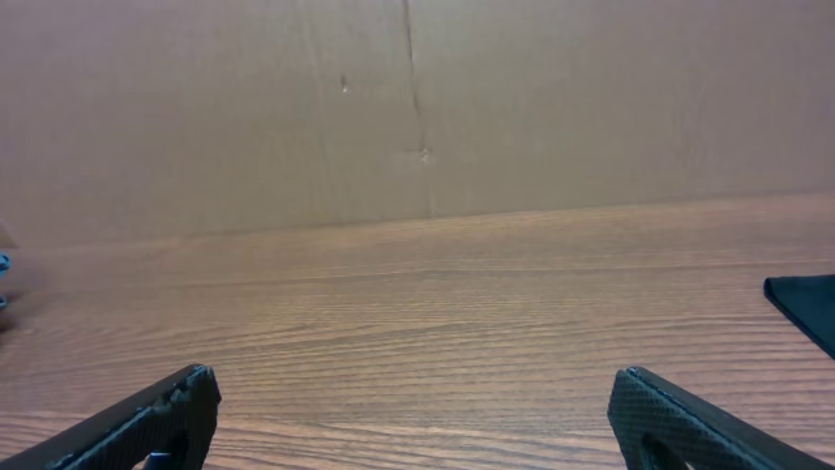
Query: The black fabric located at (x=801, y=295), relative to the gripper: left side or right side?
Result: right
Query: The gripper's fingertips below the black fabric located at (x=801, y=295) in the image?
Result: yes
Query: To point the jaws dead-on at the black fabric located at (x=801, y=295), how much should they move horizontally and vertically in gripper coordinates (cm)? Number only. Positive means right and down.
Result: (33.4, 12.9)
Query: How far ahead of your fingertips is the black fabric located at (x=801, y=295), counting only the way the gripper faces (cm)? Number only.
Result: 23.9
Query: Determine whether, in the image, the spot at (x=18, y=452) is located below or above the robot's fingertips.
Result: below
